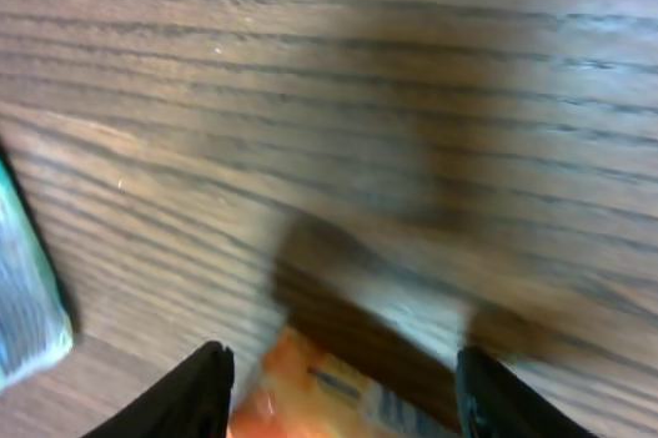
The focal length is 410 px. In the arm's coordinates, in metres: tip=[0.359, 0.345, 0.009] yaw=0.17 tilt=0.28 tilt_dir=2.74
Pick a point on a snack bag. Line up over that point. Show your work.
Snack bag: pixel (314, 403)
Going straight down, the gripper lands at: (365, 333)
Offset right in the image ≈ -0.008 m
Offset up in the image ≈ -0.008 m
Image right, in the arm's axes = (cos(yaw), sin(yaw)) = (cos(0.17), sin(0.17)) = (0.986, 0.169)
Image up, in the arm's axes = (-sin(yaw), cos(yaw)) = (-0.169, 0.986)
Move = offset right × image right + offset up × image up = -0.008 × (0.986, 0.169) + (-0.008) × (-0.169, 0.986) = (-0.007, -0.009) m
Goal = tip + move = (0.359, 0.345) + (-0.007, -0.009) = (0.352, 0.336) m
Distance to move = √((-0.007)² + (-0.009)²) = 0.011 m
Lined up already (within 0.02 m)? 0.011 < 0.02, so yes
